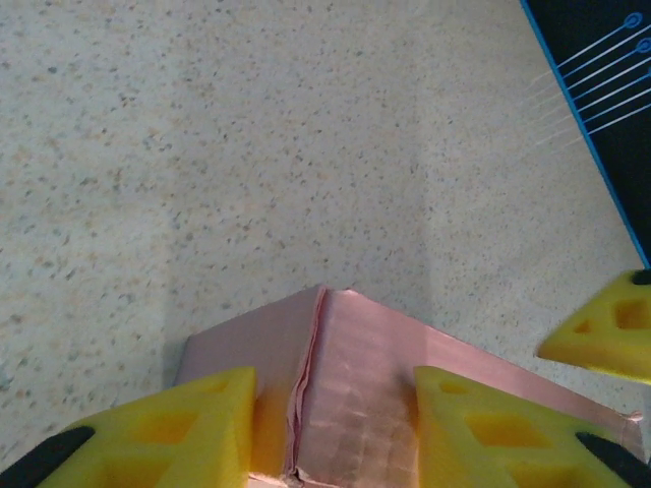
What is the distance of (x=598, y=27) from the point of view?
0.545m

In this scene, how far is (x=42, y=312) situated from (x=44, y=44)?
0.378ft

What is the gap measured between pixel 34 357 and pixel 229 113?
0.142m

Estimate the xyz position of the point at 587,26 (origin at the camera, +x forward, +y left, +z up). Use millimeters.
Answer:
(553, -370, 306)

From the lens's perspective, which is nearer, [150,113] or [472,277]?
[150,113]

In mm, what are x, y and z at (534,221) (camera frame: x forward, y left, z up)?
(381, -202, 22)

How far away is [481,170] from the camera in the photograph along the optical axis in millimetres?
350

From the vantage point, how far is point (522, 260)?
34.5cm

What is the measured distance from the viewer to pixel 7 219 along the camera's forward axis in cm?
14.2

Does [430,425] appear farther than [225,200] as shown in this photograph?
No

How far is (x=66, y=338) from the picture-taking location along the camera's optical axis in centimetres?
14.2

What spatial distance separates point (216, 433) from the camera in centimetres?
6.3

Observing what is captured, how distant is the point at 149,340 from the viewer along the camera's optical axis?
0.157 meters

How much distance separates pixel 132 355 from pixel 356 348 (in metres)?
0.106

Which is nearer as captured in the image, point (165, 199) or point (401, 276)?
point (165, 199)

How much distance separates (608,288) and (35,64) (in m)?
0.239

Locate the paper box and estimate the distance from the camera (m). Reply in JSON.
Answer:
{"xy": [355, 376], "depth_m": 0.085}

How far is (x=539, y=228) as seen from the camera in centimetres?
38.2
